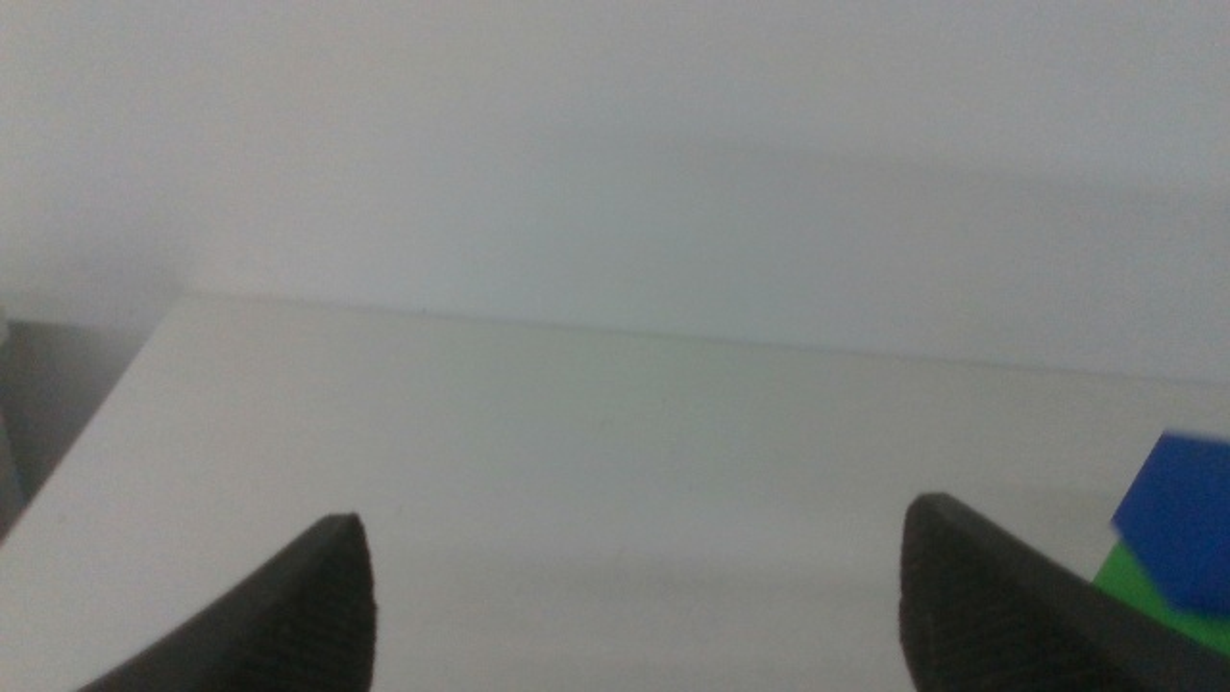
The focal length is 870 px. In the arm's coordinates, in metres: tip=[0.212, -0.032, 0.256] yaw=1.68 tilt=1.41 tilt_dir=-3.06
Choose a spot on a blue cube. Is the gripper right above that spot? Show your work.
Blue cube: at (1175, 518)
Where the gripper would land: below the picture
Gap right in the picture ≈ 0.225 m
Gap up in the picture ≈ 0.162 m
Picture right, in the arm's axes = (cos(yaw), sin(yaw)) = (cos(1.68), sin(1.68)) = (-0.109, 0.994)
Picture up, in the arm's axes = (-sin(yaw), cos(yaw)) = (-0.994, -0.109)
Move = gap right × picture right + gap up × picture up = 0.225 × (-0.109, 0.994) + 0.162 × (-0.994, -0.109) = (-0.186, 0.206) m
Goal = tip + move = (0.212, -0.032) + (-0.186, 0.206) = (0.026, 0.174) m
Distance to move = √((-0.186)² + 0.206²) = 0.278 m
Lined up (within 0.02 m)? 0.278 ≥ 0.02, so no
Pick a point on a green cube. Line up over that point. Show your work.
Green cube: at (1154, 581)
Where the gripper would land: below the picture
Gap right in the picture ≈ 0.217 m
Gap up in the picture ≈ 0.147 m
Picture right, in the arm's axes = (cos(yaw), sin(yaw)) = (cos(1.68), sin(1.68)) = (-0.109, 0.994)
Picture up, in the arm's axes = (-sin(yaw), cos(yaw)) = (-0.994, -0.109)
Move = gap right × picture right + gap up × picture up = 0.217 × (-0.109, 0.994) + 0.147 × (-0.994, -0.109) = (-0.170, 0.200) m
Goal = tip + move = (0.212, -0.032) + (-0.170, 0.200) = (0.042, 0.168) m
Distance to move = √((-0.170)² + 0.200²) = 0.262 m
Lined up to begin with (within 0.02 m)? 0.262 ≥ 0.02, so no
